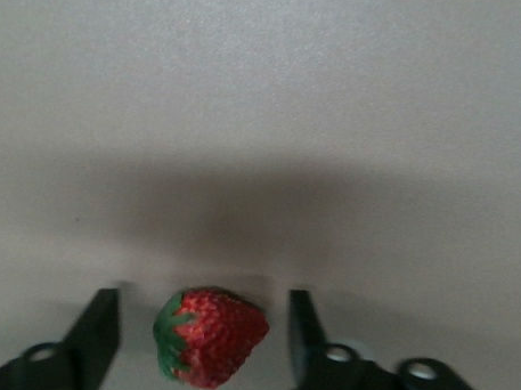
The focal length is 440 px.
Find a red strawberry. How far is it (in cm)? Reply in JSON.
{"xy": [208, 330], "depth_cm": 14.4}
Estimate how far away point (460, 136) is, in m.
0.15
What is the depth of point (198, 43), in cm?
15.3
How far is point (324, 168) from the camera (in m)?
0.16
